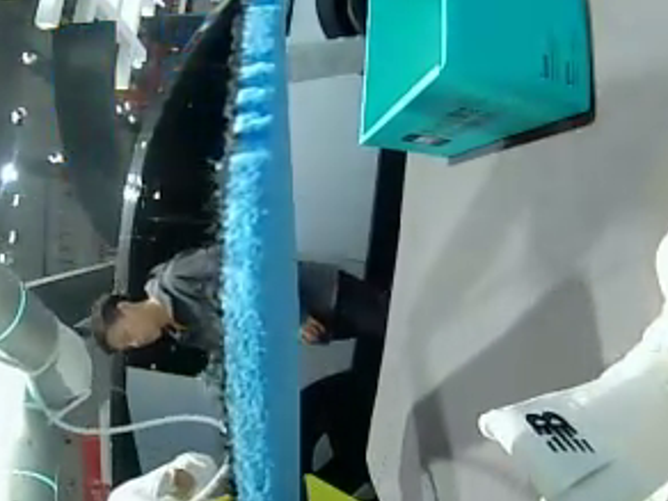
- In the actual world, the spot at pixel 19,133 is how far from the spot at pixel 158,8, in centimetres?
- 253.0 centimetres
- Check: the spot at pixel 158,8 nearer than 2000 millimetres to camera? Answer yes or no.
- no
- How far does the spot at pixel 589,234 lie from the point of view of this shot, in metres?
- 0.361 metres
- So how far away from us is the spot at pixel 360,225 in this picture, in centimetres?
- 273.6 centimetres
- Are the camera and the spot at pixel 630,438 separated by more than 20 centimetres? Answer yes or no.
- no
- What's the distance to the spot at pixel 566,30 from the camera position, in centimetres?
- 35.2 centimetres
